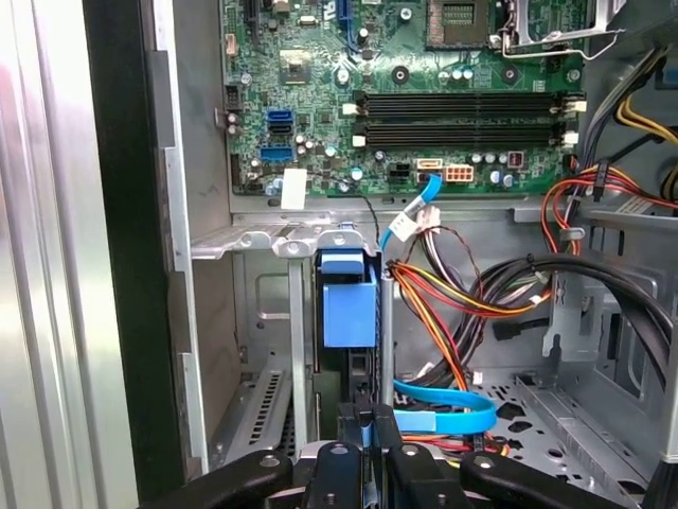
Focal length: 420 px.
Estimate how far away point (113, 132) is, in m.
0.140
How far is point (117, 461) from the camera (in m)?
0.355
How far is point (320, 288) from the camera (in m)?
0.166
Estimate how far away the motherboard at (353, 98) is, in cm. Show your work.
Actual span ≈ 23.7 cm
Opposite edges: (225, 98), (582, 98)
Span in the image = 582 - 225 = 357 px
Distance = focal length · actual span / span in the image = 420 · 23.7 / 357 = 27.9 cm
